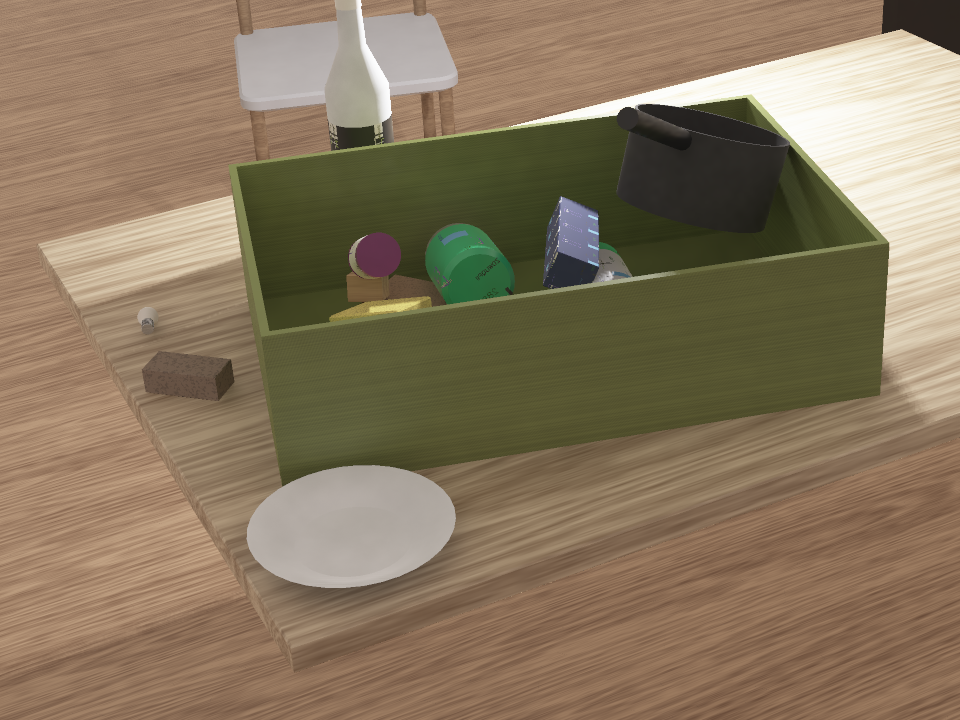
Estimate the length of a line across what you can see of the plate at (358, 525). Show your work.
Actual span ≈ 18.7 cm
Edge pixels: (247, 536), (455, 516)
Span in the image = sqrt((455 - 247)^2 + (536 - 516)^2) = 209 px
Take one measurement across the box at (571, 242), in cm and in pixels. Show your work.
Actual span ≈ 5.5 cm
Edge pixels: (546, 241), (598, 245)
Span in the image = sqrt((598 - 546)^2 + (245 - 241)^2) = 52 px
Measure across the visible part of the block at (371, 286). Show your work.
Actual span ≈ 4.5 cm
Edge pixels: (347, 286), (388, 286)
Span in the image = 388 - 347 = 41 px
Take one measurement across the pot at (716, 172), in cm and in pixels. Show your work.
Actual span ≈ 16.4 cm
Edge pixels: (625, 150), (776, 187)
Span in the image = sqrt((776 - 625)^2 + (187 - 150)^2) = 155 px
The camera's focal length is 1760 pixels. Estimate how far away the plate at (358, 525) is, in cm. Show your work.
Distance = focal length * actual span / span in the image = 1760 * 18.7 / 209 = 157.5 cm
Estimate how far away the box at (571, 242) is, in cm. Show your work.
Distance = focal length * actual span / span in the image = 1760 * 5.5 / 52 = 186.2 cm
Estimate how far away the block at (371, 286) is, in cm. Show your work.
Distance = focal length * actual span / span in the image = 1760 * 4.5 / 41 = 193.2 cm
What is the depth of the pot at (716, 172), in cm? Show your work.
Distance = focal length * actual span / span in the image = 1760 * 16.4 / 155 = 186.2 cm
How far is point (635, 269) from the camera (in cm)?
201.4
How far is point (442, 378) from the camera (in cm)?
164.4
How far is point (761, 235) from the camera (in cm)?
202.6
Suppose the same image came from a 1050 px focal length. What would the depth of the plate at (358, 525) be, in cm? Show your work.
Distance = focal length * actual span / span in the image = 1050 * 18.7 / 209 = 93.9 cm
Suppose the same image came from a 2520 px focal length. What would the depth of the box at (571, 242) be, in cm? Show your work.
Distance = focal length * actual span / span in the image = 2520 * 5.5 / 52 = 266.5 cm
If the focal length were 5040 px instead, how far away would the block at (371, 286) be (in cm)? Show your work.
Distance = focal length * actual span / span in the image = 5040 * 4.5 / 41 = 553.2 cm
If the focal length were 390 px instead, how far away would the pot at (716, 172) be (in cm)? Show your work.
Distance = focal length * actual span / span in the image = 390 * 16.4 / 155 = 41.3 cm
